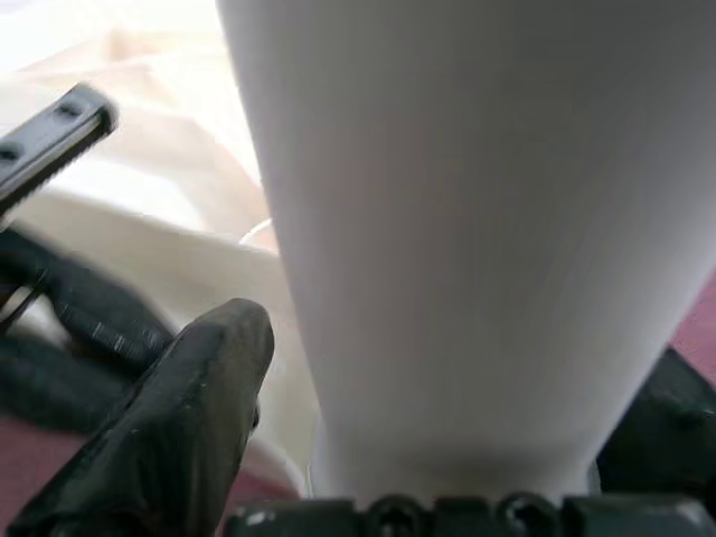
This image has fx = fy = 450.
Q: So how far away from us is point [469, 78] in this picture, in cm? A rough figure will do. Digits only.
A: 4
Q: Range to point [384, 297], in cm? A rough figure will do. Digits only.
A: 6
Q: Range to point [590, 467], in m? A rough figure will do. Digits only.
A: 0.07
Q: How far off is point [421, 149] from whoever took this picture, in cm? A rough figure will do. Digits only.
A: 5
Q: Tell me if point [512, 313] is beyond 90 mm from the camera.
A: No.
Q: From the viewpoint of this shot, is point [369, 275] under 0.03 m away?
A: No.
